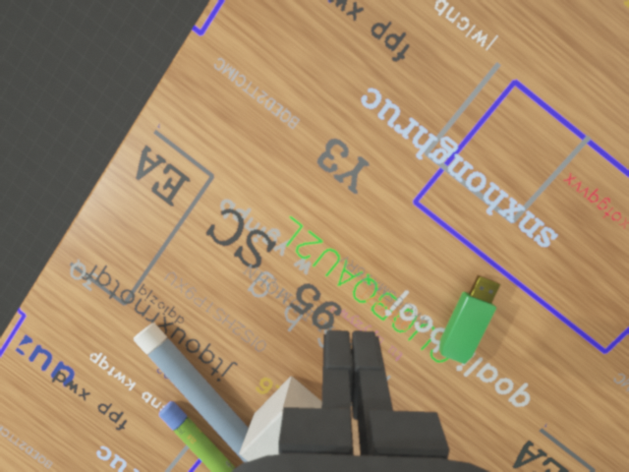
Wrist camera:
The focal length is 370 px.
[request] Based on this wrist cam shot, is the marker @ (193, 386) left of where the TCP is now?
A: No B: Yes
[reply] B: Yes
[request] Exercise: find the lateral displacement from the fingertips to the USB stick.
A: left: 68 mm B: right: 68 mm
[reply] B: right: 68 mm
[request] sideways + vertical offset from gripper axis to the spot at pixel (574, 114)
A: left: 115 mm, then up: 90 mm B: right: 115 mm, then down: 90 mm C: left: 115 mm, then down: 90 mm D: right: 115 mm, then up: 90 mm
[reply] D: right: 115 mm, then up: 90 mm
[request] how far away is the marker @ (193, 386) from the camera in this shot
A: 218 mm B: 152 mm
[reply] A: 218 mm
